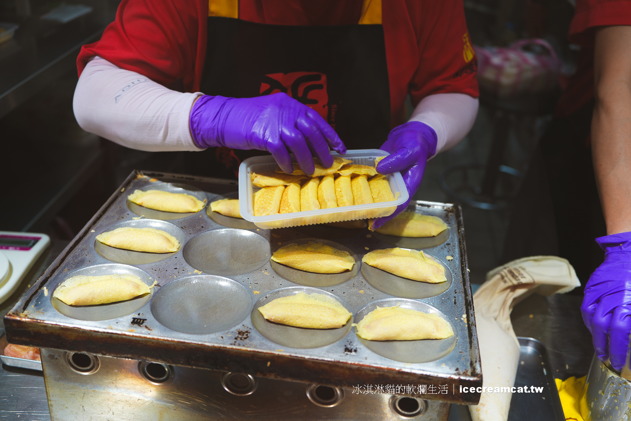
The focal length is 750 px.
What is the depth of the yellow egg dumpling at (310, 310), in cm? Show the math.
Edges: (258, 308), (349, 318)
Physical size ≈ 9.2 cm
Size in the image = sqrt((349 - 258)^2 + (318 - 308)^2) = 92 px
Distance = focal length * physical size / size in the image = 750 * 9.2 / 92 = 75.0 cm
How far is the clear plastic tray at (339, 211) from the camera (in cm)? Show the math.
Edges: (238, 194), (403, 181)
Physical size ≈ 17.5 cm
Size in the image = sqrt((403 - 238)^2 + (194 - 181)^2) = 166 px
Distance = focal length * physical size / size in the image = 750 * 17.5 / 166 = 79.1 cm
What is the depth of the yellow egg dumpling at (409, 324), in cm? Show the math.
Edges: (353, 324), (448, 322)
Physical size ≈ 9.3 cm
Size in the image = sqrt((448 - 353)^2 + (324 - 322)^2) = 95 px
Distance = focal length * physical size / size in the image = 750 * 9.3 / 95 = 73.4 cm
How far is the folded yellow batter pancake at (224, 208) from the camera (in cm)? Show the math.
Edges: (210, 207), (239, 208)
Physical size ≈ 3.4 cm
Size in the image = sqrt((239 - 210)^2 + (208 - 207)^2) = 29 px
Distance = focal length * physical size / size in the image = 750 * 3.4 / 29 = 87.9 cm
